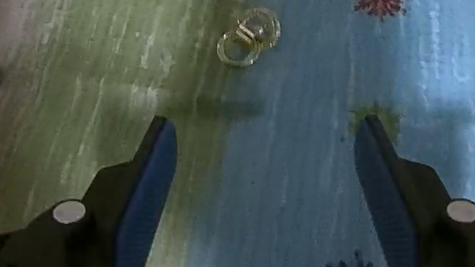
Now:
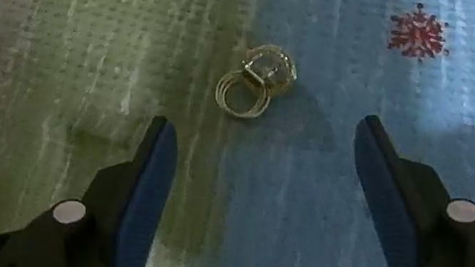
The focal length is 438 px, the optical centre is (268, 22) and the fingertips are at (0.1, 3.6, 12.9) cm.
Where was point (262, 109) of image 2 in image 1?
[254, 58]
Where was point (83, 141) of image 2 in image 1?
[109, 91]
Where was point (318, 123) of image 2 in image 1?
[300, 67]
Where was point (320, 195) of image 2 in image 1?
[303, 123]
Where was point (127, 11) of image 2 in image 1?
out of view
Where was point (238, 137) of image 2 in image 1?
[235, 80]
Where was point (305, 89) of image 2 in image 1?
[288, 42]
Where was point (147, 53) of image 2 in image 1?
[161, 20]
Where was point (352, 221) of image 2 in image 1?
[330, 145]
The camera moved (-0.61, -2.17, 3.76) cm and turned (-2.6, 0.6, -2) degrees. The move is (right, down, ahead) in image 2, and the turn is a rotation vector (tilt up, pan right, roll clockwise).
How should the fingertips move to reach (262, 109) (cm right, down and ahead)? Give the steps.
In image 1: (254, 58)
Lens distortion: small
Without the rotation = (254, 58) rotated by (2.6, -0.6, 2) degrees = (249, 37)
Disparity in y = 37 - 109 = -72 px
Pixels from centre = 37 - 22 = 15 px
Depth = (focal length × move down - pixels from centre × move ahead) / disparity = (438 × (-2.17) - 15 × 3.76) / (-72) = (-950.46 - 56.4) / (-72) = -1006.86 / (-72) = 14.0 cm
Right of the camera = (x - centre x) × depth / focal length = (262 - 268) × 14.0 / 438 = -0.2 cm
Down from the camera = (y - centre y) × depth / focal length = (109 - 22) × 14.0 / 438 = 2.8 cm
From the fingertips = (right, down, depth) - fingertips = (-0.2, 2.8, 14.0) - (0.1, 3.6, 12.9) = (-0.3, -0.8, 1.1) cm
Between the fingers? maybe
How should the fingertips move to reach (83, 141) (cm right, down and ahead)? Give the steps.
In image 1: (109, 91)
Lens distortion: large, but it has little effect on this depth
Without the rotation = (109, 91) rotated by (2.6, -0.6, 2) degrees = (103, 65)
Disparity in y = 65 - 141 = -76 px
Pixels from centre = 65 - 22 = 43 px
Depth = (focal length × move down - pixels from centre × move ahead) / disparity = (438 × (-2.17) - 43 × 3.76) / (-76) = (-950.46 - 161.68) / (-76) = -1112.14 / (-76) = 14.6 cm
Right of the camera ≈ -6.8 cm
Down from the camera ≈ 4.4 cm
From the fingertips = (right, down, depth) - fingertips = (-6.8, 4.4, 14.6) - (0.1, 3.6, 12.9) = (-6.9, 0.8, 1.7) cm
Between the fingers? no
